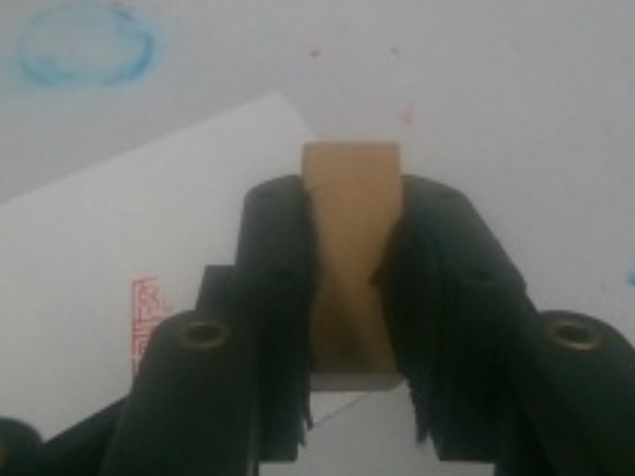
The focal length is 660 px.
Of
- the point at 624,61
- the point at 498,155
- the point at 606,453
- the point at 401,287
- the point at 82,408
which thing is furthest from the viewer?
the point at 624,61

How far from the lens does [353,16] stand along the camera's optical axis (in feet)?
0.861

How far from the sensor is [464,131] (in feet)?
0.785

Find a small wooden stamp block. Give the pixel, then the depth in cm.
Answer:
[347, 248], 10.1 cm

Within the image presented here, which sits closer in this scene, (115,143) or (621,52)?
(115,143)

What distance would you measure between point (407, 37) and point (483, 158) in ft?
0.204

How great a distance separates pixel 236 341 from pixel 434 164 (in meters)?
0.169

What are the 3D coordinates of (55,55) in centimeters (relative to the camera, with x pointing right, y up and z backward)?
(-9.5, 6.6, -23.1)

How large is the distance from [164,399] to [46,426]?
122 millimetres

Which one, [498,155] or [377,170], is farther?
[498,155]

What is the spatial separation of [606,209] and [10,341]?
0.197 m

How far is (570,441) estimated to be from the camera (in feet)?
0.203

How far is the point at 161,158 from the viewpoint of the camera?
0.706 ft

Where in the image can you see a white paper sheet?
(34,290)

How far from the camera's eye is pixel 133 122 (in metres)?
0.221

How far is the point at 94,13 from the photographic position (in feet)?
0.803

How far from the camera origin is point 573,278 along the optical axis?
0.214 metres

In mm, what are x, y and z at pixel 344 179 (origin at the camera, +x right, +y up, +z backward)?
(4, 9, -104)

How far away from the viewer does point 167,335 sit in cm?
7.3
